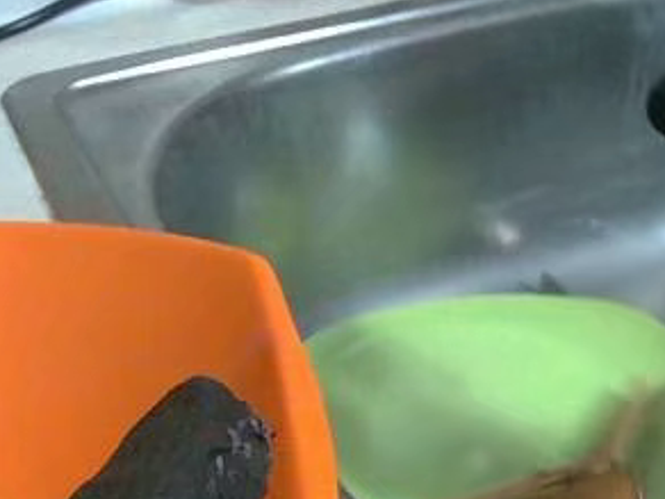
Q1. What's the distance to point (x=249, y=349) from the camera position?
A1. 7.7 in

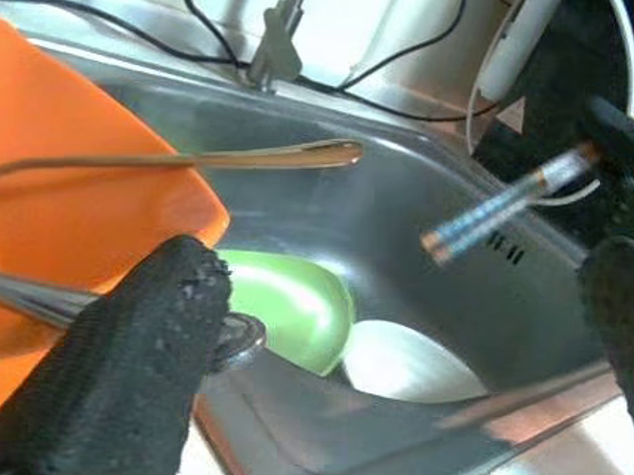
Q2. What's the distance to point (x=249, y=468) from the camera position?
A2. 7.7 in

